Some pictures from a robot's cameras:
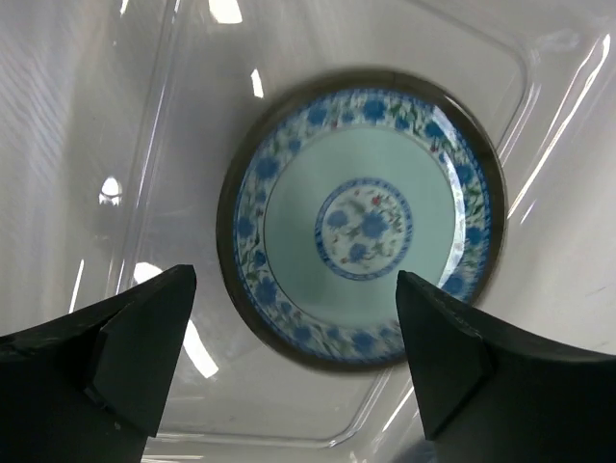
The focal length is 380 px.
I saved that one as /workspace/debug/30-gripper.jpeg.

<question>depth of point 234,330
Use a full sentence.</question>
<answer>Measured from the camera, point 234,330 is 230 millimetres away.</answer>
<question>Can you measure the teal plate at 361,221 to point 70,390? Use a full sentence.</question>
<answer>The vector from the teal plate at 361,221 to point 70,390 has a length of 150 millimetres.</answer>
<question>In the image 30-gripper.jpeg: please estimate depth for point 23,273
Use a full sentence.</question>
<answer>Point 23,273 lies at roughly 189 millimetres from the camera.</answer>
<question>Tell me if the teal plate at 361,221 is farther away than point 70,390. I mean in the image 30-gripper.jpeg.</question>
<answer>Yes.</answer>
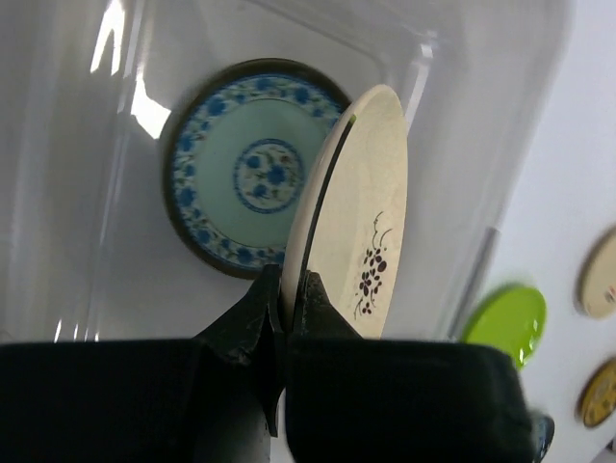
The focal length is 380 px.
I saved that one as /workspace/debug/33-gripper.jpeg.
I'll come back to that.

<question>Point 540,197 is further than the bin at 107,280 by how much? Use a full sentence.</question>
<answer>The range offset of point 540,197 beyond the bin at 107,280 is 192 millimetres.</answer>
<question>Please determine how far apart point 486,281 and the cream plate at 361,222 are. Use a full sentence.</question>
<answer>Measured in 3D, the distance from point 486,281 to the cream plate at 361,222 is 313 millimetres.</answer>
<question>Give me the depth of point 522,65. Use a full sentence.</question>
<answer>The scene depth at point 522,65 is 361 millimetres.</answer>
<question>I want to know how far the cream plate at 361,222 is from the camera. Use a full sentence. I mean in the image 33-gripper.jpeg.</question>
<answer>Along the camera's viewing axis, the cream plate at 361,222 is 194 millimetres out.</answer>
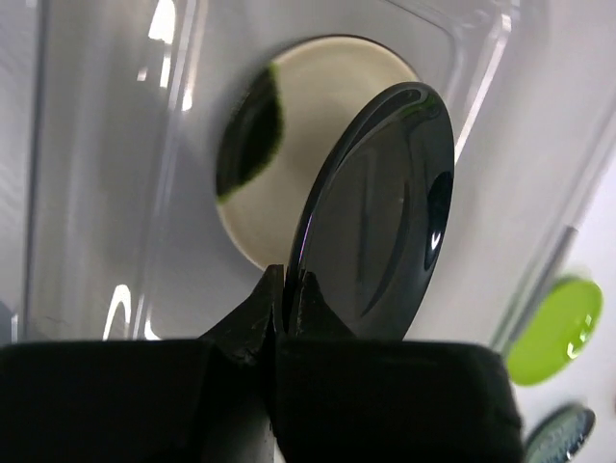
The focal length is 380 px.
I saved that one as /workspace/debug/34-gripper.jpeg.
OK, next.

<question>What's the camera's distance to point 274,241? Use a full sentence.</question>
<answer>The range from the camera to point 274,241 is 244 millimetres.</answer>
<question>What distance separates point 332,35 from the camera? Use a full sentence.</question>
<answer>Relative to the camera, point 332,35 sits at a depth of 221 millimetres.</answer>
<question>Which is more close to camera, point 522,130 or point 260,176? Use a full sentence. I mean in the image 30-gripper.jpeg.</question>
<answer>Of the two, point 522,130 and point 260,176, the one nearest the camera is point 260,176.</answer>
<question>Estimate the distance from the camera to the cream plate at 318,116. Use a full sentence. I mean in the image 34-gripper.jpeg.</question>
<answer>Looking through the camera, the cream plate at 318,116 is about 231 millimetres away.</answer>
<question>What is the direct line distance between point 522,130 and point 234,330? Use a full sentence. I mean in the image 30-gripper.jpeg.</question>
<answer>As the crow flies, point 522,130 to point 234,330 is 205 millimetres.</answer>
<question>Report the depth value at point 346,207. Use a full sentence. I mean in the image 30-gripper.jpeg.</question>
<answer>The depth of point 346,207 is 195 millimetres.</answer>
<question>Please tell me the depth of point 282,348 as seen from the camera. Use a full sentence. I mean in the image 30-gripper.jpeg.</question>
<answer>The camera is separated from point 282,348 by 196 millimetres.</answer>
